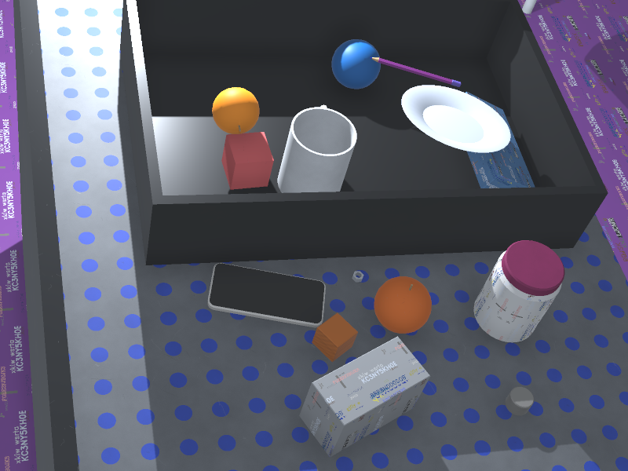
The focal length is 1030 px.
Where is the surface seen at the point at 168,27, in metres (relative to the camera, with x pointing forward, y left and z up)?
(1.498, 0.212, 0.303)

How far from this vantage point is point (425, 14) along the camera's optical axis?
1.576 m

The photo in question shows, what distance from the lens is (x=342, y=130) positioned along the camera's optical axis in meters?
1.388

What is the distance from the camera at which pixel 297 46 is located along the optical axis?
157.8 cm

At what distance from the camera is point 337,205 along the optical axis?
1.273 meters

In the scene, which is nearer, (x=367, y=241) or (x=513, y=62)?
(x=367, y=241)

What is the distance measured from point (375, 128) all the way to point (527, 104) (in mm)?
233

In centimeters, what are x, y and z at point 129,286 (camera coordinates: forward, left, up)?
(127.2, 22.7, -6.2)

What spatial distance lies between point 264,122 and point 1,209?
0.885 m

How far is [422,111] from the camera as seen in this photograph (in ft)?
4.742

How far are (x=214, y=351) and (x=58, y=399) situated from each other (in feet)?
1.140

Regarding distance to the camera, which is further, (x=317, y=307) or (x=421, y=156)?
(x=421, y=156)

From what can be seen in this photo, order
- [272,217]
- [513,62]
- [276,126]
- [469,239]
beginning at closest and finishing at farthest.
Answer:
1. [272,217]
2. [469,239]
3. [276,126]
4. [513,62]

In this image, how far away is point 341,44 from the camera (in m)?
1.540

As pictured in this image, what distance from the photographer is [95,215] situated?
1.329 m

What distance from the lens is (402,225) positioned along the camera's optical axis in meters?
1.334

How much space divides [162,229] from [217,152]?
8.79 inches
